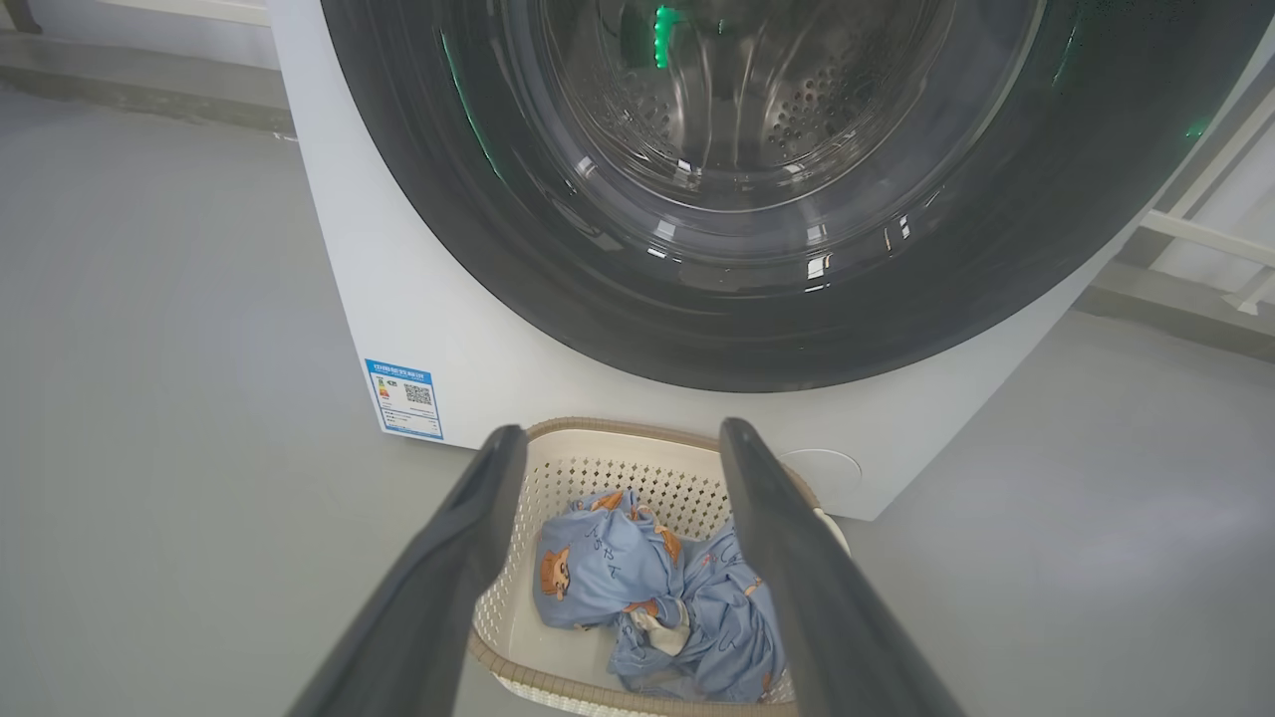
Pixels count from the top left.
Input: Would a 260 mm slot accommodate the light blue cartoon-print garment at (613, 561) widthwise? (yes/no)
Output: Yes.
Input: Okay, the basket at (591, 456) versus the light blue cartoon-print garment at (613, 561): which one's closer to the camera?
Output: The light blue cartoon-print garment.
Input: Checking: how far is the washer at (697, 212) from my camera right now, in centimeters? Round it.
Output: Around 37 cm.
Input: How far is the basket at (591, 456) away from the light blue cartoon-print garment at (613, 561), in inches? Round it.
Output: Around 4 in.
